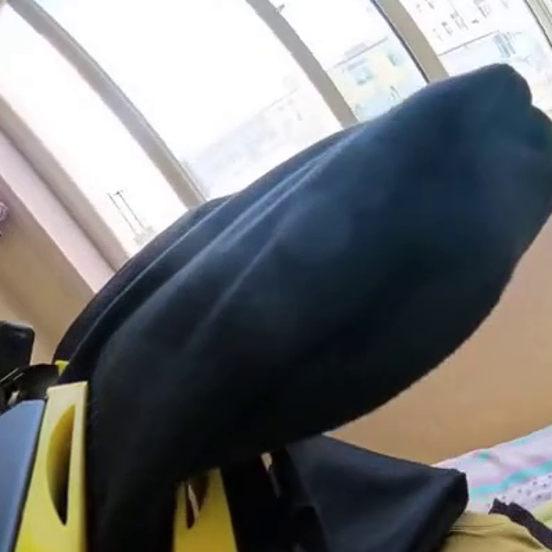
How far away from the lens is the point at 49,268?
126.8 cm

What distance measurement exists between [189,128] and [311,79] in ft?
1.38

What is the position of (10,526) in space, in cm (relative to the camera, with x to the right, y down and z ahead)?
(-4.8, 4.6, 5.0)

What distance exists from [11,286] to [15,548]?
1561 mm

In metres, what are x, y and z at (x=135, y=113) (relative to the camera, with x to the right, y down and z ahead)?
(-0.427, -0.583, 1.278)

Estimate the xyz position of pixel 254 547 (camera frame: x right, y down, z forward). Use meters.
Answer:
(-0.001, 0.051, 0.064)

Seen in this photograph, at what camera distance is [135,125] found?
4.242 feet

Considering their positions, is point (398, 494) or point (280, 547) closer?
point (280, 547)

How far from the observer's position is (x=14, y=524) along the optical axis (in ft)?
0.17

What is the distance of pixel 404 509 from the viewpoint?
471 mm

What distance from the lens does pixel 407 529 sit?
441 millimetres

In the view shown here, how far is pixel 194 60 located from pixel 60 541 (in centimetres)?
139.1

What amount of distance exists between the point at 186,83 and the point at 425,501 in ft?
4.19

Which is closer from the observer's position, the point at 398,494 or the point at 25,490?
the point at 25,490

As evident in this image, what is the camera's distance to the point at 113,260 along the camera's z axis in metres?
1.39

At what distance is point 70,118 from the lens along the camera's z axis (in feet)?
4.23

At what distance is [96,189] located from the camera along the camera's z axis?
1382 mm

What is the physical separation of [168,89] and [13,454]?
1.38m

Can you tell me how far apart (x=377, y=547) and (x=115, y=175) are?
1.38 m

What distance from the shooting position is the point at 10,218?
117.4 cm
